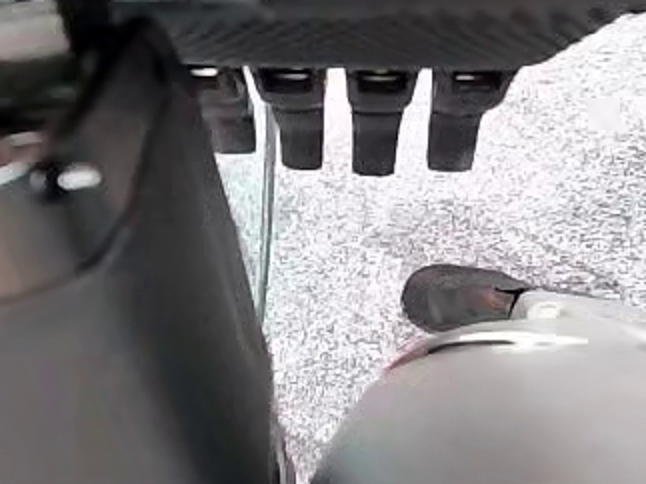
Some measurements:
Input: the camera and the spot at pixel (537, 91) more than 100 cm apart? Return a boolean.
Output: False
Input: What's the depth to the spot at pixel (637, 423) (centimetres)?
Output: The spot at pixel (637, 423) appears at a camera distance of 12.1 cm.
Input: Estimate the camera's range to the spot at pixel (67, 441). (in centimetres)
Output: The spot at pixel (67, 441) sits 6.6 cm from the camera.
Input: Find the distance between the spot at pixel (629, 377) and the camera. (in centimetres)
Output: Looking through the camera, the spot at pixel (629, 377) is about 14.0 cm away.
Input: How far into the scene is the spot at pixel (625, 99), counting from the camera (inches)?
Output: The distance between the lens and the spot at pixel (625, 99) is 21.8 in.
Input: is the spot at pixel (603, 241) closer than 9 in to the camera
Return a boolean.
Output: False
